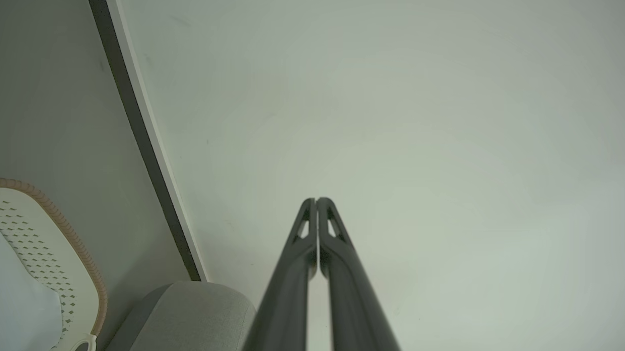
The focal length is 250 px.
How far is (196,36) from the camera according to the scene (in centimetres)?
54.9

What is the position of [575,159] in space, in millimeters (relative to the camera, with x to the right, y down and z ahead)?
(728, -46, 647)

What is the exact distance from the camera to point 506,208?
0.738 m

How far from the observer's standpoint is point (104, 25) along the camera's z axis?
20.99 inches

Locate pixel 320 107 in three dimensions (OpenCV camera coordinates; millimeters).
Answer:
(21, -169, 617)

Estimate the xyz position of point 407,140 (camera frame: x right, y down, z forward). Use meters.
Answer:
(0.252, -0.093, 0.652)

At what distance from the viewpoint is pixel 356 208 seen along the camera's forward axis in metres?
0.765

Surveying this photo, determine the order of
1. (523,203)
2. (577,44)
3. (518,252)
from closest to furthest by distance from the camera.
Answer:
(577,44) → (523,203) → (518,252)

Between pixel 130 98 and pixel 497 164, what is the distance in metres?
0.991

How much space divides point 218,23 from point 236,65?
0.291ft

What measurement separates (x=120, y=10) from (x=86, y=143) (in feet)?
0.980

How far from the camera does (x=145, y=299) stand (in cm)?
62.0

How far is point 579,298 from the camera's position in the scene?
3.068 feet

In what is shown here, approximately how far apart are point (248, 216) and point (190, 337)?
0.362m

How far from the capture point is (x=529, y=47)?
53.4cm

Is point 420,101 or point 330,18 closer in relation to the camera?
point 330,18

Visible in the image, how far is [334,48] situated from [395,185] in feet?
1.331

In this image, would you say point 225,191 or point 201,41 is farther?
point 225,191

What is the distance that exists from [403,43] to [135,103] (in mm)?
662

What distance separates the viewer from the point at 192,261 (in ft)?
2.964

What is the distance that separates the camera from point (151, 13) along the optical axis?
1.731ft

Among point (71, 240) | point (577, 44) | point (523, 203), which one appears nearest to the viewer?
point (71, 240)

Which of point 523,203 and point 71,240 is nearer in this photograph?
point 71,240
